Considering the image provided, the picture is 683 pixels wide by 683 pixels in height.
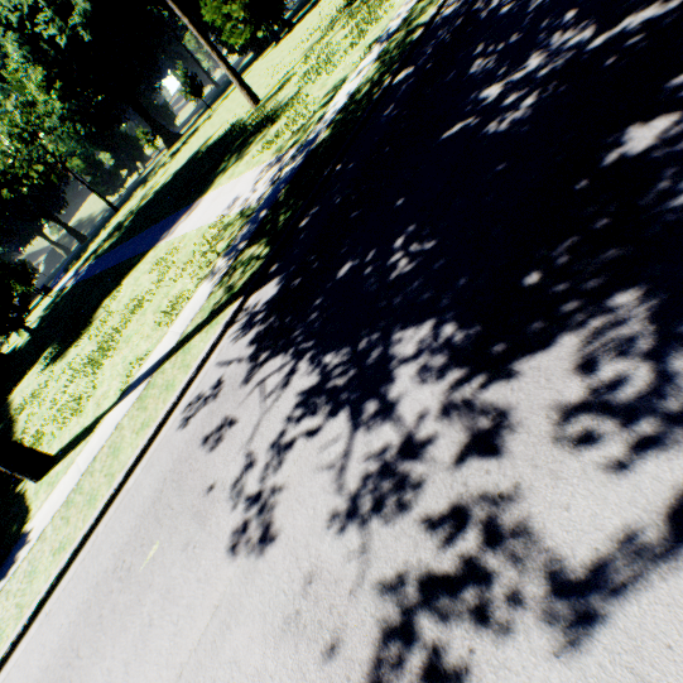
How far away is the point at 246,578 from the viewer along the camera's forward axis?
4502 mm

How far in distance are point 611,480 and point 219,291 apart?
377 inches

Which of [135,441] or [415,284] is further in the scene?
[135,441]

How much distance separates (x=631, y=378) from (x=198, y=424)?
6.54 m

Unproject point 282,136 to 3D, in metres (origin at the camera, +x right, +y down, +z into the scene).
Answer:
(-2.54, -8.63, 17.40)

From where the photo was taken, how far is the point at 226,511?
213 inches

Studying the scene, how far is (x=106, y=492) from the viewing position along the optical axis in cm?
785

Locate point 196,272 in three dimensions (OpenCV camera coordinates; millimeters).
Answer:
(-4896, -2309, 13593)

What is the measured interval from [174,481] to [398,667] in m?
4.90

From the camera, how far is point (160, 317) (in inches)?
512

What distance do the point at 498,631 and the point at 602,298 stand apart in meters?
3.00

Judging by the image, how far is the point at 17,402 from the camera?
21.5m

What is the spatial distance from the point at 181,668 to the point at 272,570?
4.90 ft

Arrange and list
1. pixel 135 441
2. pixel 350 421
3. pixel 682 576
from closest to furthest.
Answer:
pixel 682 576 → pixel 350 421 → pixel 135 441

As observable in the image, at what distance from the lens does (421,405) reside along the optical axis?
14.5 ft

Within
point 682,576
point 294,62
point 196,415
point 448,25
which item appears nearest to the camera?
point 682,576

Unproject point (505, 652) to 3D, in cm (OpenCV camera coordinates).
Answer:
(113, 215, 273)

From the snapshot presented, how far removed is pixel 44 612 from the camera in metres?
6.89

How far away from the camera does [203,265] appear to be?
13.4m

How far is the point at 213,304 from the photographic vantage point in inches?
404

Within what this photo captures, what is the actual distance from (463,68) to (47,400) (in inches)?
747

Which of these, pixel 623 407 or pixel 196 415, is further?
pixel 196 415

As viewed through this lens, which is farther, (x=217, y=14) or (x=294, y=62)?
(x=217, y=14)
